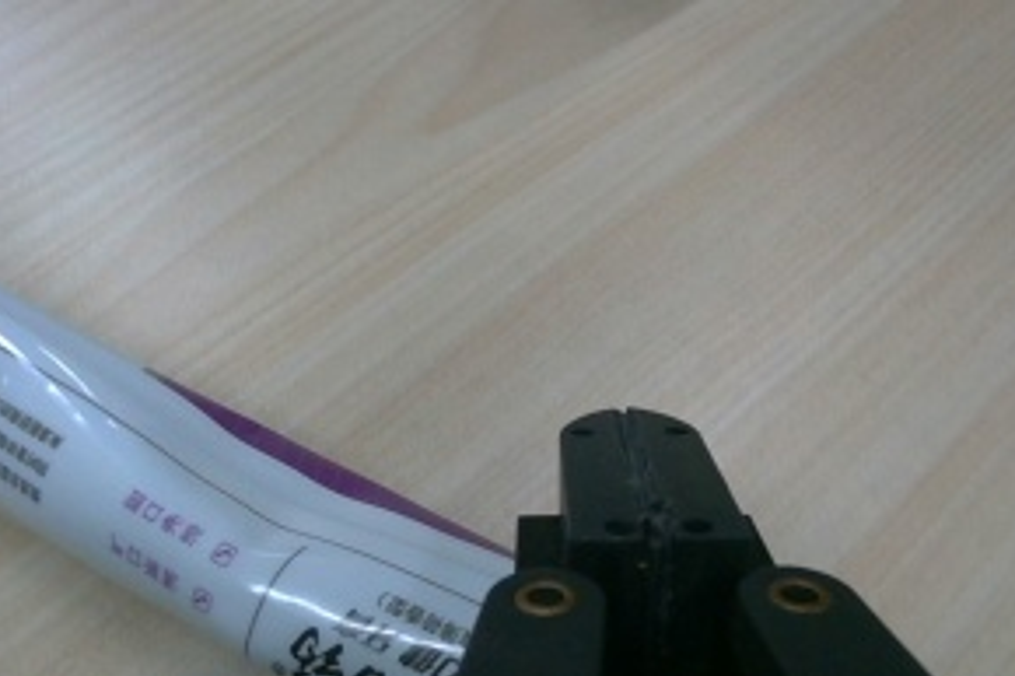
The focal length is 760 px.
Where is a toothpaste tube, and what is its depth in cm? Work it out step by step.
Position in the image: (246, 534)
Opposite edges: (75, 555), (167, 381)
Apparent size = √((167 - 75)² + (555 - 381)²) = 197 px
True size ≈ 3.3 cm
Depth = focal length · true size / apparent size = 760 · 3.3 / 197 = 12.7 cm
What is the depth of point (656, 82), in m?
0.186
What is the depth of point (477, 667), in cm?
6.2
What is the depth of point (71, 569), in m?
0.133
